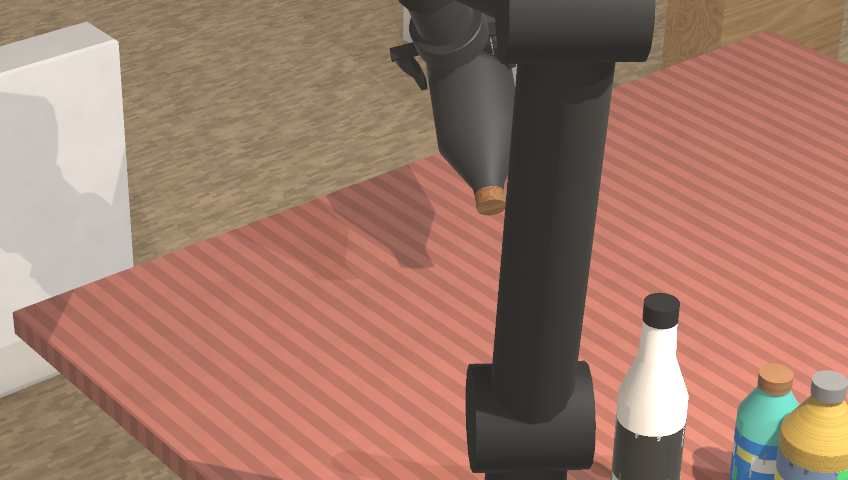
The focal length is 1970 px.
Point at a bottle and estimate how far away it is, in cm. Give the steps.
Pixel: (652, 400)
Edges: (621, 384), (686, 390)
Span in pixels = √((686 - 621)² + (390 - 384)²) = 65 px
Physical span ≈ 5.5 cm
Depth = focal length × physical span / span in pixels = 1970 × 5.5 / 65 = 166.7 cm
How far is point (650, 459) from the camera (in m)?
1.681
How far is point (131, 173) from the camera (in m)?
3.724
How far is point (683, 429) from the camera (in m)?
1.684
